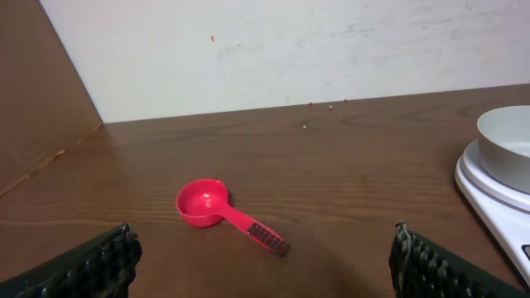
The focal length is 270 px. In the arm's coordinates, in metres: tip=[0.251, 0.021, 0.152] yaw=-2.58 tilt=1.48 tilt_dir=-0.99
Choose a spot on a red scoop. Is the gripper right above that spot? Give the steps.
Red scoop: at (201, 202)
Spot straight below the gripper: below the image
Gap right in the image ≈ -0.111 m
Gap up in the image ≈ 0.202 m
Image right, in the arm's axes = (cos(yaw), sin(yaw)) = (cos(-2.58), sin(-2.58)) = (-0.846, -0.533)
Image up, in the arm's axes = (-sin(yaw), cos(yaw)) = (0.533, -0.846)
Move = gap right × image right + gap up × image up = -0.111 × (-0.846, -0.533) + 0.202 × (0.533, -0.846) = (0.202, -0.112) m
Goal = tip + move = (0.251, 0.021) + (0.202, -0.112) = (0.453, -0.091) m
Length of the move = √(0.202² + (-0.112)²) = 0.231 m
Lined up (within 0.02 m)? 0.231 ≥ 0.02, so no
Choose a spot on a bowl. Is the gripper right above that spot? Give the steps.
Bowl: at (503, 124)
Spot straight below the gripper: below the image
Gap right in the image ≈ 0.257 m
Gap up in the image ≈ 0.212 m
Image right, in the arm's axes = (cos(yaw), sin(yaw)) = (cos(-2.58), sin(-2.58)) = (-0.846, -0.533)
Image up, in the arm's axes = (-sin(yaw), cos(yaw)) = (0.533, -0.846)
Move = gap right × image right + gap up × image up = 0.257 × (-0.846, -0.533) + 0.212 × (0.533, -0.846) = (-0.104, -0.316) m
Goal = tip + move = (0.251, 0.021) + (-0.104, -0.316) = (0.147, -0.295) m
Length of the move = √((-0.104)² + (-0.316)²) = 0.333 m
Lined up (within 0.02 m)? 0.333 ≥ 0.02, so no
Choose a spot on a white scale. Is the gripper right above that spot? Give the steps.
White scale: at (499, 203)
Spot straight below the gripper: below the image
Gap right in the image ≈ 0.212 m
Gap up in the image ≈ 0.136 m
Image right, in the arm's axes = (cos(yaw), sin(yaw)) = (cos(-2.58), sin(-2.58)) = (-0.846, -0.533)
Image up, in the arm's axes = (-sin(yaw), cos(yaw)) = (0.533, -0.846)
Move = gap right × image right + gap up × image up = 0.212 × (-0.846, -0.533) + 0.136 × (0.533, -0.846) = (-0.107, -0.228) m
Goal = tip + move = (0.251, 0.021) + (-0.107, -0.228) = (0.144, -0.207) m
Length of the move = √((-0.107)² + (-0.228)²) = 0.252 m
Lined up (within 0.02 m)? 0.252 ≥ 0.02, so no
